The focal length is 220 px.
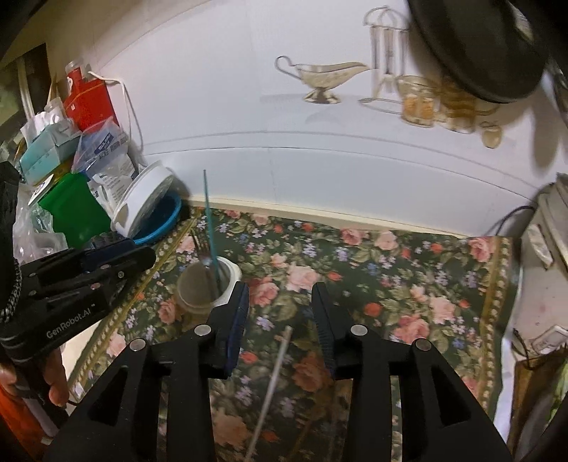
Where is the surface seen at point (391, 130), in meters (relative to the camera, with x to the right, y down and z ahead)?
(0.168, -0.155, 0.268)

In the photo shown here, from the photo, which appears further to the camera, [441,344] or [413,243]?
[413,243]

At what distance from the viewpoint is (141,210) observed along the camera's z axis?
37.7 cm

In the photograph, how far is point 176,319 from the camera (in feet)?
1.10

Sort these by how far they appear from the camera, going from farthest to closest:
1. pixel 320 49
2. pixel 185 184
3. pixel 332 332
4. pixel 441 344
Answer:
1. pixel 185 184
2. pixel 441 344
3. pixel 320 49
4. pixel 332 332

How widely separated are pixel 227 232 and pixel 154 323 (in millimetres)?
246

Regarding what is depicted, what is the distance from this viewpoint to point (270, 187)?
42.8cm

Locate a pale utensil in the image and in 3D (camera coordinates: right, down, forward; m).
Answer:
[273,384], at (-0.005, 0.205, 0.251)

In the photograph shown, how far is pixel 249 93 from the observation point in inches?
11.81

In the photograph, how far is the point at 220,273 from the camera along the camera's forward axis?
0.986ft

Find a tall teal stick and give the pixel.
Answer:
[209, 220]

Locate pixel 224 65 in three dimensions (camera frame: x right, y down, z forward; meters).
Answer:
(-0.087, -0.274, 0.269)

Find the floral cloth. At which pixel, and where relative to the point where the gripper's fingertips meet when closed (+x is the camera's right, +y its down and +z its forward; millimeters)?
(391, 284), offset (195, 49, 207)

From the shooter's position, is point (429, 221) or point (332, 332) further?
point (429, 221)

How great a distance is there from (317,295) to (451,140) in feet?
1.07

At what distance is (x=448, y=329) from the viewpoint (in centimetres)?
25.4

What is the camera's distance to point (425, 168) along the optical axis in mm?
284

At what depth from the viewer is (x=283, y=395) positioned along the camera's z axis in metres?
0.24

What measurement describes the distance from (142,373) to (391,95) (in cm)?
35.9

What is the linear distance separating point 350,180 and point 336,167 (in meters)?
0.03

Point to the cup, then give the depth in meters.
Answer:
(209, 284), 0.307 meters
